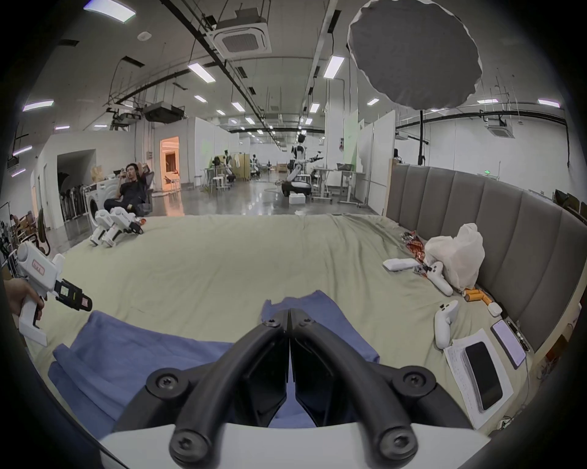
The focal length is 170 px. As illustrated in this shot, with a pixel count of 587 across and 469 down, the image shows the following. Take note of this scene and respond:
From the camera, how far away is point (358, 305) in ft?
1.169

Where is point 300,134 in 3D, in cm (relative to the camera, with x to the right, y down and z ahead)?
(16.6, -238.0, 368.7)

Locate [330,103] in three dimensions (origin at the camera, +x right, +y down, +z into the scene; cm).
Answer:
(124.1, -442.6, 466.7)

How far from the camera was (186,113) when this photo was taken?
5.189 metres

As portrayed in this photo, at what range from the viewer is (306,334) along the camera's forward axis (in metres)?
0.072

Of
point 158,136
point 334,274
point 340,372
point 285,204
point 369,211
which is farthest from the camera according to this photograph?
point 158,136

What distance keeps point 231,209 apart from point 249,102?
545.5cm

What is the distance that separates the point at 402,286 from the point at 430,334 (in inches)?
6.65

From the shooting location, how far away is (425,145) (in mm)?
5628

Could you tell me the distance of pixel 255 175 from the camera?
6.432 m

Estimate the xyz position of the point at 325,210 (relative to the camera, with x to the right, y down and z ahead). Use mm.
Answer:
(557, -434, 3055)

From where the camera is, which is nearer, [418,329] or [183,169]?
[418,329]

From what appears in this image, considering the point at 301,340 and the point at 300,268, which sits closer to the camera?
the point at 301,340

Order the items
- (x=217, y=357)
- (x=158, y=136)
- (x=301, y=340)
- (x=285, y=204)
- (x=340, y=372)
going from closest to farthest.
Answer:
(x=340, y=372) → (x=301, y=340) → (x=217, y=357) → (x=285, y=204) → (x=158, y=136)

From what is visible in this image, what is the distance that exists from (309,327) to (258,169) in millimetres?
6935

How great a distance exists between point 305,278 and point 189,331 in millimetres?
306

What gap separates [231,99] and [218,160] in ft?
9.259

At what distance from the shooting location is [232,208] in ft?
10.596

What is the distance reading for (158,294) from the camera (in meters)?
0.335

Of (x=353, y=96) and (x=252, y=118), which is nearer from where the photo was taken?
(x=353, y=96)

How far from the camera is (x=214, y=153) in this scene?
19.764 feet

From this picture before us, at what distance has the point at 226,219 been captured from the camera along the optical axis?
906 mm

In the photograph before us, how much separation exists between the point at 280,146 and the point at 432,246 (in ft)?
22.611
